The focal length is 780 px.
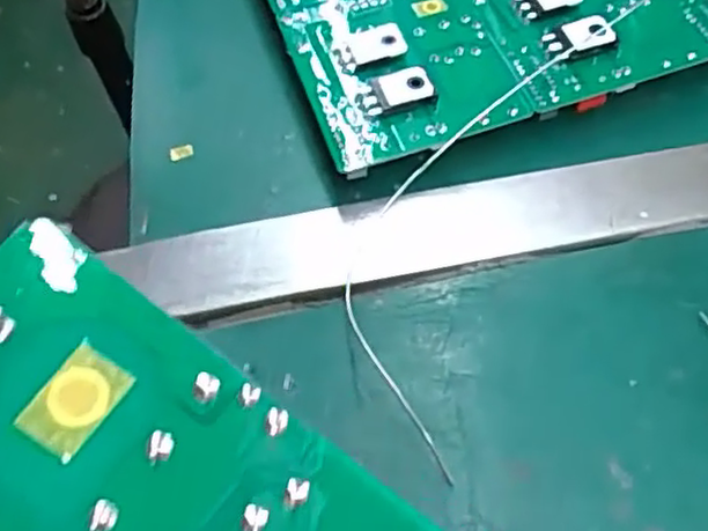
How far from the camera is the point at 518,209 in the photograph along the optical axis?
0.876 ft

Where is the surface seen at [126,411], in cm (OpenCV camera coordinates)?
(-2.8, 1.7, 10.1)

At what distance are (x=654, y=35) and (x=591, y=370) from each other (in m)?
0.13

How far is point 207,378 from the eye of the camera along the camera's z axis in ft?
0.34

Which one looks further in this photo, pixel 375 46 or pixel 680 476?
pixel 375 46

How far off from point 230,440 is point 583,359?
16.7 centimetres

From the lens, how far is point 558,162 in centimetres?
27.6

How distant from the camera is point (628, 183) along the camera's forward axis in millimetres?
268

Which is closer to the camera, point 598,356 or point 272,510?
point 272,510

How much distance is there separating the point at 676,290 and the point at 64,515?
21.0cm

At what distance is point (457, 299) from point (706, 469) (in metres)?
0.09

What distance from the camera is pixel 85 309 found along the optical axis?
10.1 centimetres

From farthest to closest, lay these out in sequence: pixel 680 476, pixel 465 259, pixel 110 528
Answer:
pixel 465 259 > pixel 680 476 > pixel 110 528

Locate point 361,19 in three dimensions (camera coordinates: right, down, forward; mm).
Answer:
(3, -96, 298)

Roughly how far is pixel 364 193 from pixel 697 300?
0.12m

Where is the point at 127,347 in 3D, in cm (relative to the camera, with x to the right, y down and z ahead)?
(-2.8, 1.0, 10.2)

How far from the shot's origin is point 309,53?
294 mm

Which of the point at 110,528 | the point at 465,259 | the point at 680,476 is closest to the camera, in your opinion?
the point at 110,528

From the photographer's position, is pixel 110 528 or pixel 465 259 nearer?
pixel 110 528

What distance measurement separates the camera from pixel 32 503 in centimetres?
9.8

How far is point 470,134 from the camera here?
0.27 m

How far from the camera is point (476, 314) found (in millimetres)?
255

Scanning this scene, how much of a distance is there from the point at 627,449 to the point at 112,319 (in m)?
0.17
